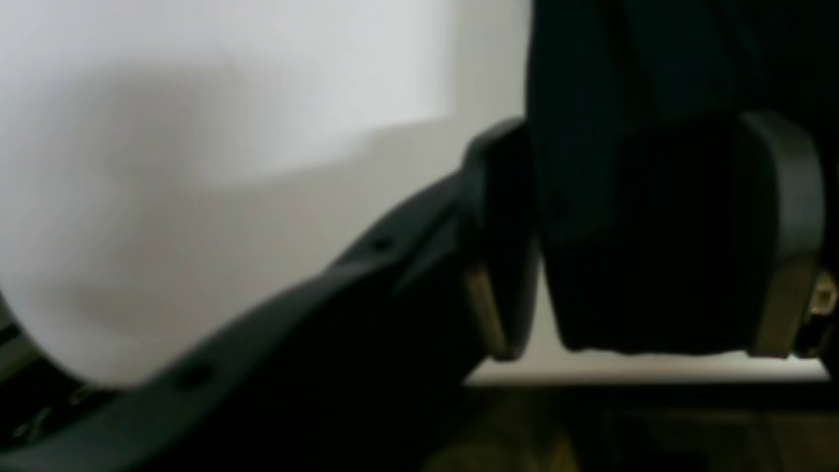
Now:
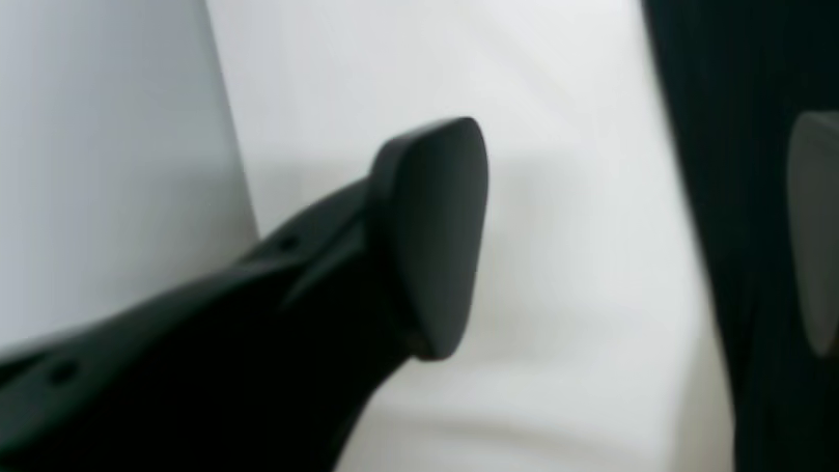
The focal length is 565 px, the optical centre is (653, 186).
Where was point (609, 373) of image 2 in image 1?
[331, 15]
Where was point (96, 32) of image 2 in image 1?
out of view
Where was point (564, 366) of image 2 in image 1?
[257, 22]
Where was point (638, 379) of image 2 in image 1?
[381, 13]
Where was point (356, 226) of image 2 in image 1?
on the gripper
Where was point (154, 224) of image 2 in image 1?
out of view
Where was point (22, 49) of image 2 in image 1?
out of view
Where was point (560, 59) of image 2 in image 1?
out of view
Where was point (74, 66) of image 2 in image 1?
out of view
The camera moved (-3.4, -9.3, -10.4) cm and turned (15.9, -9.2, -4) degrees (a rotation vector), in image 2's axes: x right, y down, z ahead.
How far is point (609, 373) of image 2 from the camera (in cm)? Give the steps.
Match in image 1: (331, 15)
Lens distortion: small
Corrected for the turn = (331, 15) rotated by (-15.9, 9.2, 4) degrees = (459, 167)
Parallax in y = 167 − 373 = -206 px
Pixels from centre = 167 − 186 = -19 px
Depth = (focal length × move down − pixels from centre × move ahead) ÷ parallax = (565 × (-9.3) − (-19) × (-10.4)) ÷ (-206) = (-5254.5 − 197.6) ÷ (-206) = -5452.1 ÷ (-206) = 26.5 cm
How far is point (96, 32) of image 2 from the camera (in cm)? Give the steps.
Match in image 1: out of view, so can't triangulate
Estimated depth ≈ 42.9 cm
